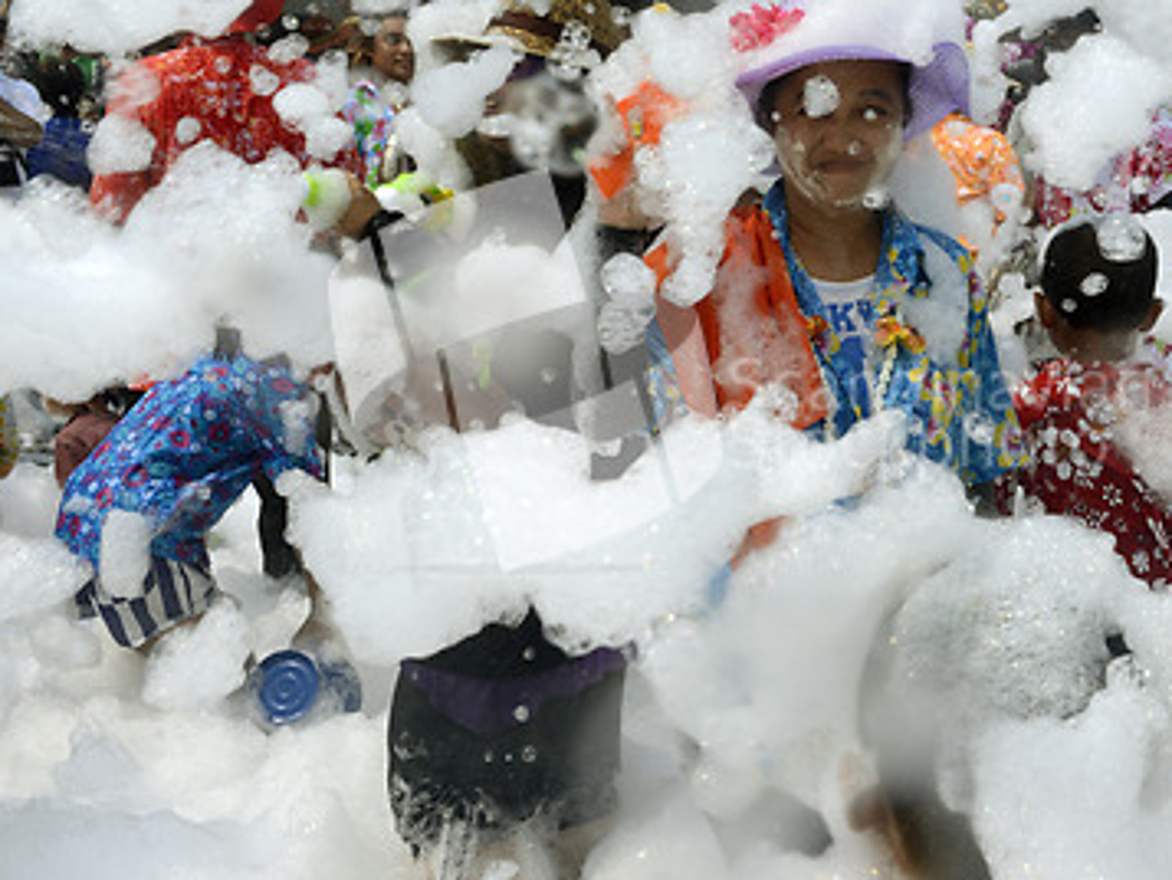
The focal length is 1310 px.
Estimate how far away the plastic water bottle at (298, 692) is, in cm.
220.7
